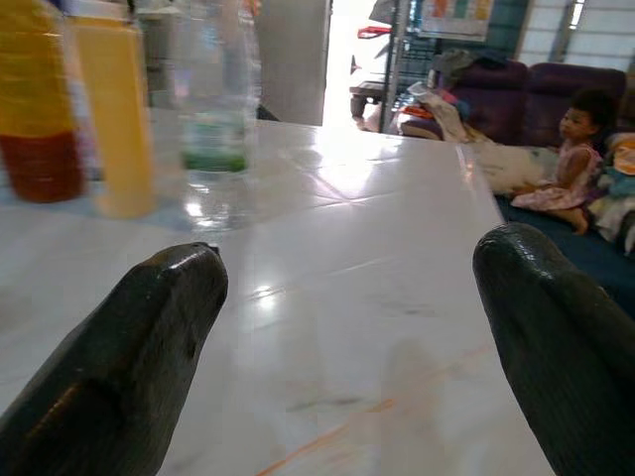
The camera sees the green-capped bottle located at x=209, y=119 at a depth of 0.31 metres.
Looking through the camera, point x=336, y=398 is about 0.19 metres away.
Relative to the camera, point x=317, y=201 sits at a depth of 0.42 metres.
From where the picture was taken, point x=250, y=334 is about 0.23 metres away.
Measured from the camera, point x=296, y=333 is 0.23 metres away.
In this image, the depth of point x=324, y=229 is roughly 0.36 metres.
